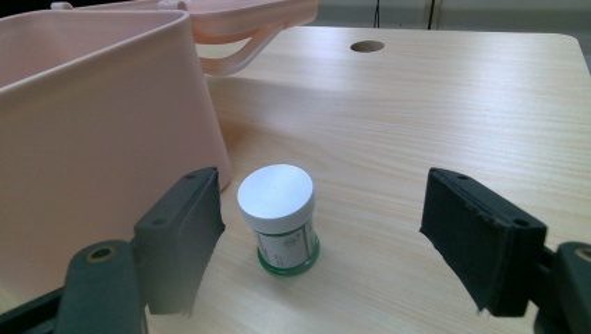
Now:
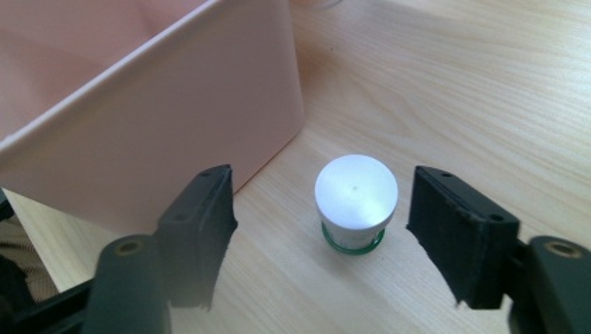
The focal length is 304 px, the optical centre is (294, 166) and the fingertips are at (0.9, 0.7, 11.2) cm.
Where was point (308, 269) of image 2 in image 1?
[247, 298]
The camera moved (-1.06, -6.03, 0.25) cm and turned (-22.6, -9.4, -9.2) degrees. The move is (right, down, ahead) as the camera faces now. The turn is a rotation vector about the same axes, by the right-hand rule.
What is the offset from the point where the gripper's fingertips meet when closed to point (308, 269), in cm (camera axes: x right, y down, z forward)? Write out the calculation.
In image 1: (247, 298)
Lens distortion: small
With the camera's turn undone = (247, 298) rotated by (22.6, 9.4, 9.2) degrees = (290, 166)
Shift in y = 166 − 269 = -103 px
Pixels from centre = 166 − 166 = 0 px
Depth = (focal length × move down − pixels from centre × move ahead) / shift = (304 × (-6.03) − 0 × 0.25) / (-103) = (-1833.12 − 0) / (-103) = -1833.12 / (-103) = 17.8 cm
Right of the camera = (x − centre x) × depth / focal length = (308 − 294) × 17.8 / 304 = 0.8 cm
Down from the camera = (y − centre y) × depth / focal length = (269 − 166) × 17.8 / 304 = 6.0 cm
From the fingertips = (right, down, depth) − fingertips = (0.8, 6.0, 17.8) − (0.9, 0.7, 11.2) = (-0.1, 5.3, 6.6) cm
Between the fingers? no
